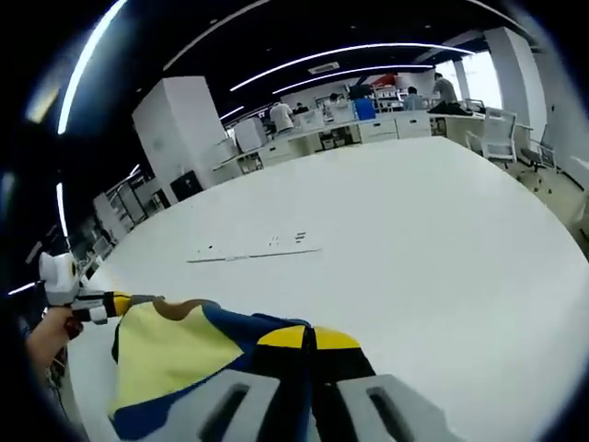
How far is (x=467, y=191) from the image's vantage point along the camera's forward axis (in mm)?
255

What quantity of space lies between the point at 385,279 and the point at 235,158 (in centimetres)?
244.5

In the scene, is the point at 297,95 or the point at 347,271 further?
the point at 297,95

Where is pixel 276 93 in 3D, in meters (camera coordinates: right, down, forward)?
(-0.907, -4.585, 4.954)

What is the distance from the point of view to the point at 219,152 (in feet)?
7.153

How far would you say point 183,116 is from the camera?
1959 mm

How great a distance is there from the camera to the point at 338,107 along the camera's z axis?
1764mm

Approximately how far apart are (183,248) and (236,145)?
2.224 metres

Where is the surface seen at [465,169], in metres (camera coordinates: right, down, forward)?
(0.376, -0.155, 0.318)

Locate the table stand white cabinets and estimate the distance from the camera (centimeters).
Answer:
[274, 151], 203.8 centimeters

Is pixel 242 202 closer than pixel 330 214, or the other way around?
pixel 330 214

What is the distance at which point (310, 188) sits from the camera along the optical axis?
0.462 meters

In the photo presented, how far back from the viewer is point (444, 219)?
0.225 metres

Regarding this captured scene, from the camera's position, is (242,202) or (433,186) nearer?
(433,186)

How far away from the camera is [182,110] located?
193.1 cm

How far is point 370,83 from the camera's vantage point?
426.2cm

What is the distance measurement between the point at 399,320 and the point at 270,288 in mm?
155

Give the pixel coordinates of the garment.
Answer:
(175,354)

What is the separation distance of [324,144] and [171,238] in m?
4.426
